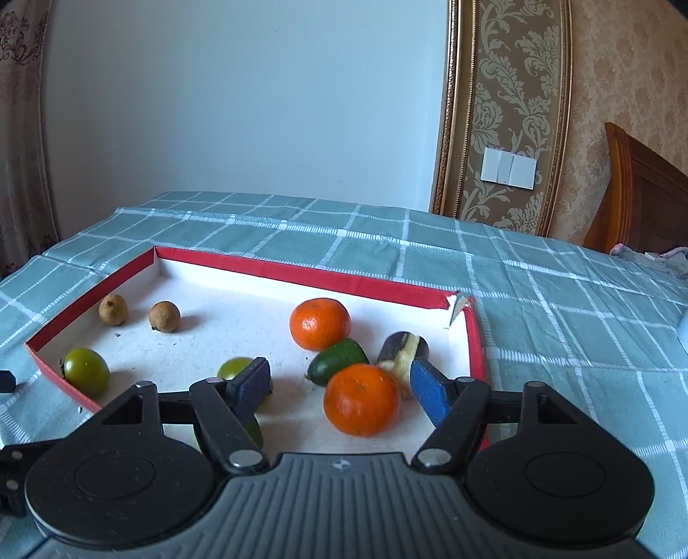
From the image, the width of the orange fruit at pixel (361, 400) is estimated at 0.041 meters.
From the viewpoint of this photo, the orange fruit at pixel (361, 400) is 0.162 meters away.
